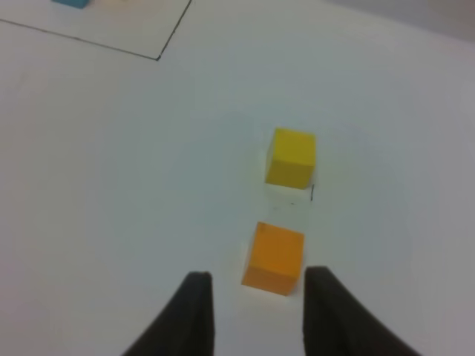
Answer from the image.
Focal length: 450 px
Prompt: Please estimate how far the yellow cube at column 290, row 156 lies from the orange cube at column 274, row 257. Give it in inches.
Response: ~4.2 in

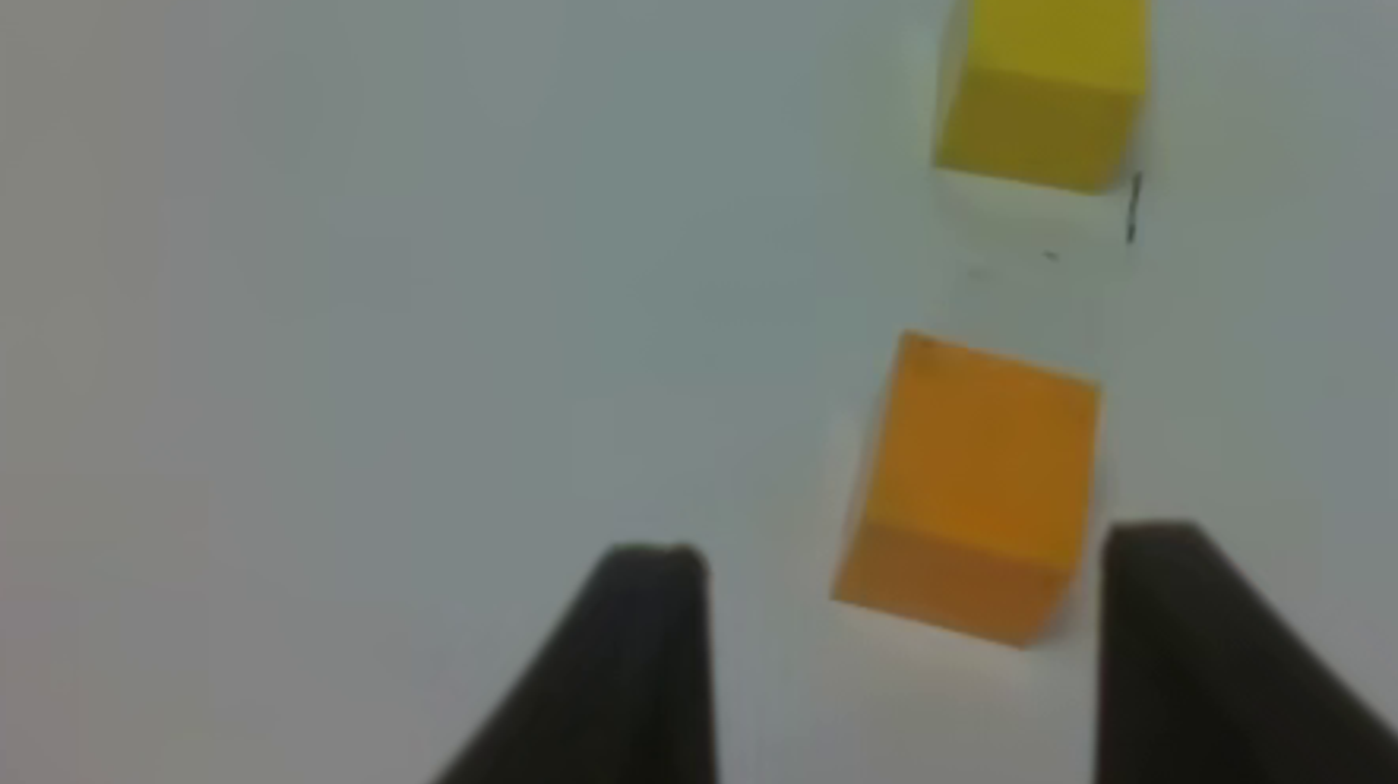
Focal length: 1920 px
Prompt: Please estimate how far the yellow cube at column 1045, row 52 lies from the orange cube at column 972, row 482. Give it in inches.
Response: ~4.2 in

